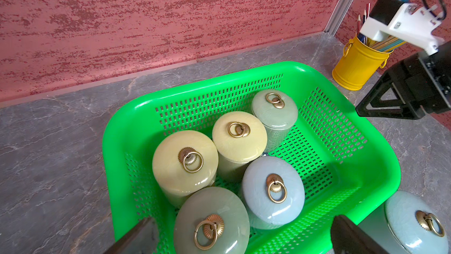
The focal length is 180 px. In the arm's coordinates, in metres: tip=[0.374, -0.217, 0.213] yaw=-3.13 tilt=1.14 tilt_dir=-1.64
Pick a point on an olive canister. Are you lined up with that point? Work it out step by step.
Olive canister: at (211, 233)
Where the gripper would land if lowered straight down: (225, 249)
Error right in the image ≈ -0.016 m
Error up in the image ≈ 0.012 m
Image right, in the arm's axes = (cos(yaw), sin(yaw)) = (cos(-3.13), sin(-3.13)) = (-1.000, -0.012)
Image up, in the arm's axes = (-sin(yaw), cos(yaw)) = (0.012, -1.000)
Move = error right × image right + error up × image up = -0.016 × (-1.000, -0.012) + 0.012 × (0.012, -1.000) = (0.016, -0.012) m
Target = tip + move = (0.374, -0.217) + (0.016, -0.012) = (0.390, -0.229) m
Distance to move = √(0.016² + (-0.012)²) = 0.02000 m
Lined up (within 0.02 m)? 0.02000 ≥ 0.02, so no
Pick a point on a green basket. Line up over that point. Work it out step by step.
Green basket: at (380, 162)
Where the gripper would land if lowered straight down: (225, 249)
Error right in the image ≈ 0.233 m
Error up in the image ≈ 0.107 m
Image right, in the arm's axes = (cos(yaw), sin(yaw)) = (cos(-3.13), sin(-3.13)) = (-1.000, -0.012)
Image up, in the arm's axes = (-sin(yaw), cos(yaw)) = (0.012, -1.000)
Move = error right × image right + error up × image up = 0.233 × (-1.000, -0.012) + 0.107 × (0.012, -1.000) = (-0.232, -0.110) m
Target = tip + move = (0.374, -0.217) + (-0.232, -0.110) = (0.142, -0.327) m
Distance to move = √((-0.232)² + (-0.110)²) = 0.257 m
Already lined up (within 0.02 m)? 0.257 ≥ 0.02, so no
